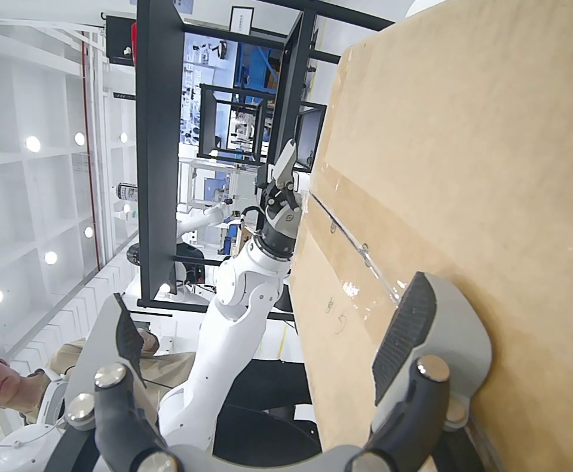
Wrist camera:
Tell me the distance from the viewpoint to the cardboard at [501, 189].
9 cm
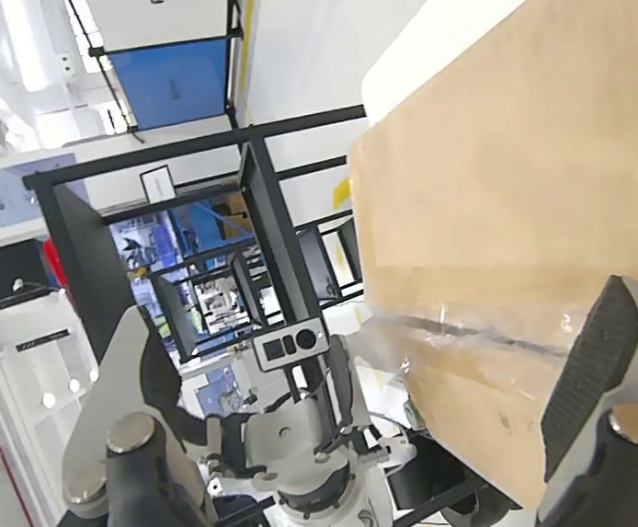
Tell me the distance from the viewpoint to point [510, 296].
16 cm
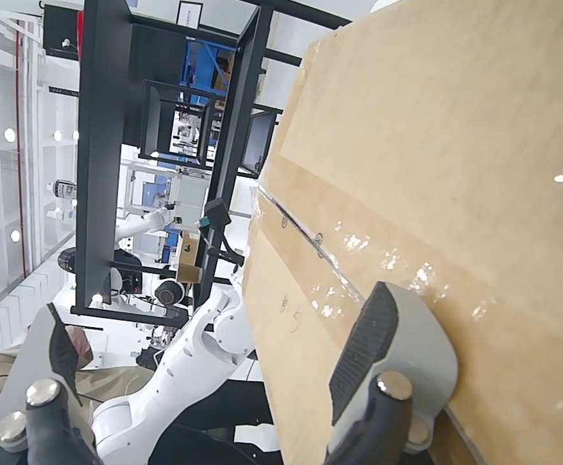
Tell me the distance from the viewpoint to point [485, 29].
12 cm
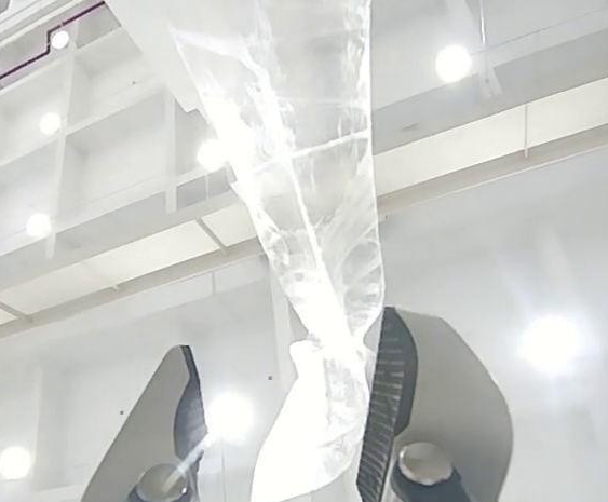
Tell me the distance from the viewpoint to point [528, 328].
305 cm
